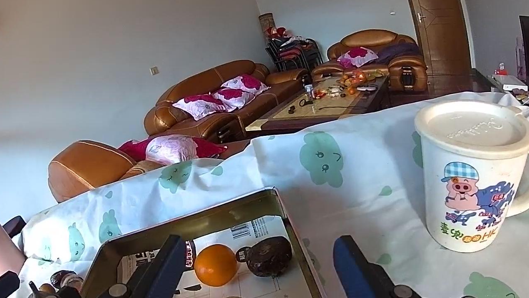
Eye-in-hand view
In a 1x2 grid whose cells are indexed by decreasing x, which cell contains the lidded mug, column 1 or column 0?
=> column 0
If a pointer moved straight across the picture from left to right, would it pass the lidded mug before the dark fruit located at (269,256)?
=> no
If the photo is trimmed a little at a time from the top, which of the dark fruit located at (269,256) or the lidded mug gets cut off first?
=> the lidded mug
If a second camera were placed far out along the first camera's view direction, facing back at it, which object would it see as closer, the dark fruit located at (269,256) or the lidded mug?
=> the dark fruit
Which of the lidded mug or the dark fruit located at (269,256) could the wrist camera touch with a shorter straight move?
=> the lidded mug
